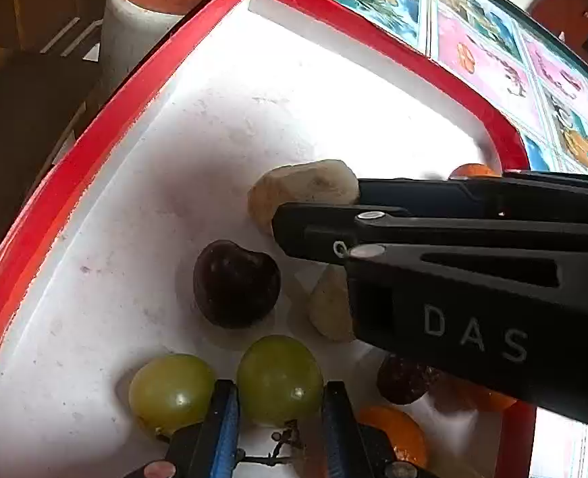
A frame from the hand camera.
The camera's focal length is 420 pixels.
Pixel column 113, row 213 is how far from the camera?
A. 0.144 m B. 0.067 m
A
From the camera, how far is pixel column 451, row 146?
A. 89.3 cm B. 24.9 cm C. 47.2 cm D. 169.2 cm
B
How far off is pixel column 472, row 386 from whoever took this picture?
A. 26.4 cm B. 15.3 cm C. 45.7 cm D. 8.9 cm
B
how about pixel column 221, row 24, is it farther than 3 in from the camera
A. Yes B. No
A
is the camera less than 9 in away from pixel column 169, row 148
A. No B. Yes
B
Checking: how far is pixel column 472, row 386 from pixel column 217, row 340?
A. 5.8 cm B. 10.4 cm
B
